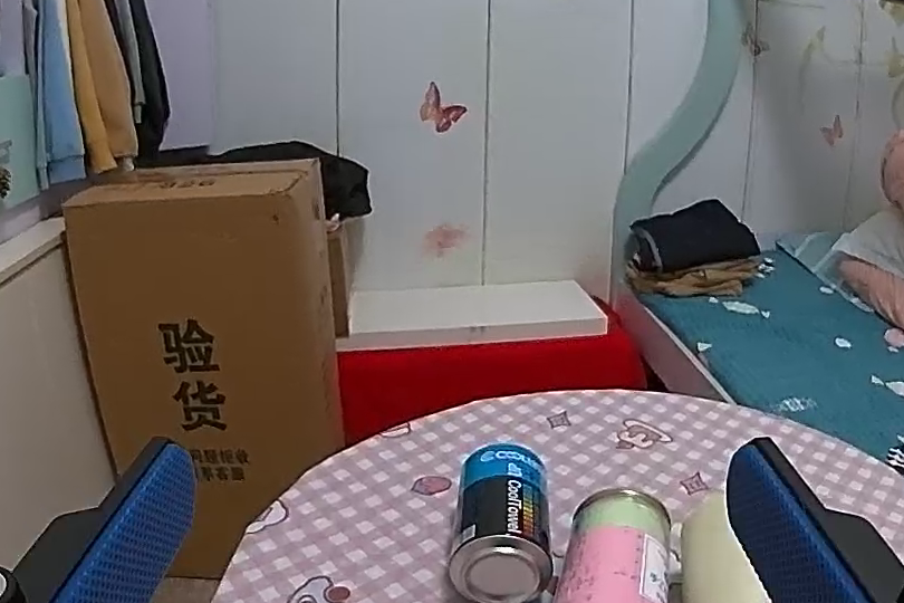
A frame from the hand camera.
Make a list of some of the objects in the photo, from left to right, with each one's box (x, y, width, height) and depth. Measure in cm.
1. brown cardboard box: [64, 162, 279, 416]; 112.0 cm
2. folded black clothing: [203, 141, 169, 78]; 164.8 cm
3. folded black clothing: [628, 199, 132, 75]; 171.9 cm

